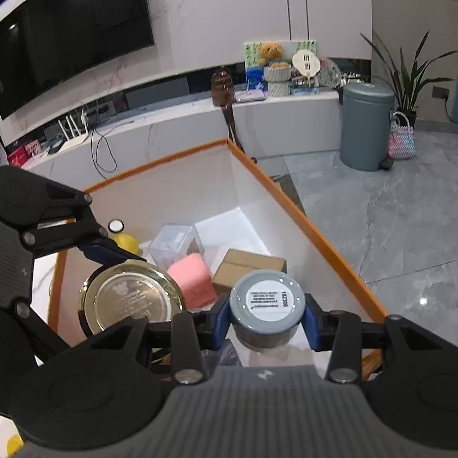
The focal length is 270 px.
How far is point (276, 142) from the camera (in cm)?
129.5
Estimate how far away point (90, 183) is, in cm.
125.7
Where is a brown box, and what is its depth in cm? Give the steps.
Pixel: (236, 263)
Opposite edges: (213, 275), (272, 256)
Span in the image = √((272 - 213)² + (275 - 256)²) = 62 px
Actual span ≈ 5.9 cm
Depth = focal length × actual span / span in the image = 270 × 5.9 / 62 = 25.7 cm
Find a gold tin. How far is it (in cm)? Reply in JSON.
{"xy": [131, 288], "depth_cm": 15.8}
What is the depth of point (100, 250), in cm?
15.2
